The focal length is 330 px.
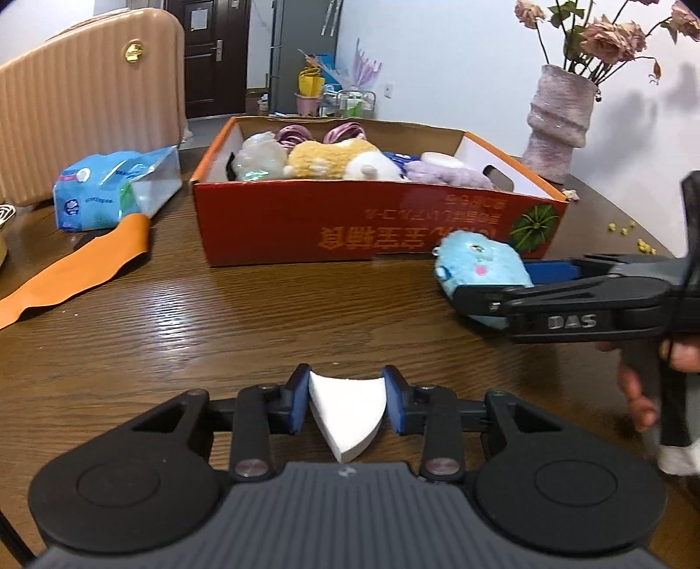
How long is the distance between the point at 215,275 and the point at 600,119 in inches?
35.11

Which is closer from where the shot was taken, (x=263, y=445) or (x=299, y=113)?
(x=263, y=445)

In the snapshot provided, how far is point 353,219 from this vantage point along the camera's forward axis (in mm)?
230

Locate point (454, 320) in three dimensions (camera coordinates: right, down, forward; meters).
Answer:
(0.074, 0.020, 0.222)

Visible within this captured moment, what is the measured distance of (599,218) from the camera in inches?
17.79

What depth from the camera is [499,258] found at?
0.22 metres

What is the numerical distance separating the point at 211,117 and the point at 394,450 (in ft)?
15.37

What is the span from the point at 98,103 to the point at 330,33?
2761mm

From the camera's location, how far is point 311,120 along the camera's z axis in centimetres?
37.4

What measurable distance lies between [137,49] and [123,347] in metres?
0.34

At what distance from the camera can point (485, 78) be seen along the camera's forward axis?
3.011 ft

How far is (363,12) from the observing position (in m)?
1.69

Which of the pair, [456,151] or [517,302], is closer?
[517,302]

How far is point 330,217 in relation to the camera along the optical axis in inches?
8.84

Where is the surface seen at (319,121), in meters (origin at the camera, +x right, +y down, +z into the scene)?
(-0.037, -0.216, 0.376)

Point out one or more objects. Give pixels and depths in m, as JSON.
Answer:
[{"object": "brown table", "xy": [218, 323], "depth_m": 0.197}, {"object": "box", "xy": [350, 226], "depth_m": 0.234}, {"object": "orange strip", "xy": [75, 272], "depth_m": 0.208}, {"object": "white wedge-shaped sponge", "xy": [345, 413], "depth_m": 0.131}, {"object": "blue tissue pack", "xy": [110, 191], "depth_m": 0.243}]

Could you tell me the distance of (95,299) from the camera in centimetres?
19.6

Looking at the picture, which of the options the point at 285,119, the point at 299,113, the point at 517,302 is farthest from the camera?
the point at 299,113
